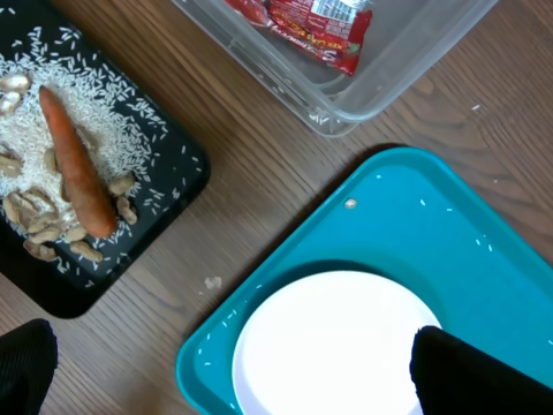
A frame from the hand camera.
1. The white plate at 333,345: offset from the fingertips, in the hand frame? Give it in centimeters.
right: 8.7 centimetres; down: 18.3 centimetres; forward: 17.5 centimetres
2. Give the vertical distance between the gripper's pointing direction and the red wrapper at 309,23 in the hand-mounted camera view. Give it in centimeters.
up: 7.4 centimetres
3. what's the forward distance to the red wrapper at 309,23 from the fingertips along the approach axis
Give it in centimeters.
roughly 23.5 centimetres
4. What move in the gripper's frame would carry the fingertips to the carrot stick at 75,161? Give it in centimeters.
left: 12.9 centimetres; down: 2.6 centimetres; forward: 21.5 centimetres
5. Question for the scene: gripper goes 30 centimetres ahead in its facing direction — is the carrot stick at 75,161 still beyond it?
nope
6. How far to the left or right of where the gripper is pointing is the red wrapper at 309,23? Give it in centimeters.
right: 5.4 centimetres
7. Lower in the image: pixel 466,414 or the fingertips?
pixel 466,414
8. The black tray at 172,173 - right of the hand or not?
nope
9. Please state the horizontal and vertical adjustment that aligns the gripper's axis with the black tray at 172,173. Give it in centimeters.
left: 5.4 centimetres; down: 4.1 centimetres
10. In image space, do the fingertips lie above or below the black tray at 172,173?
below
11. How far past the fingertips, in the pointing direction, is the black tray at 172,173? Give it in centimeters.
roughly 22.8 centimetres
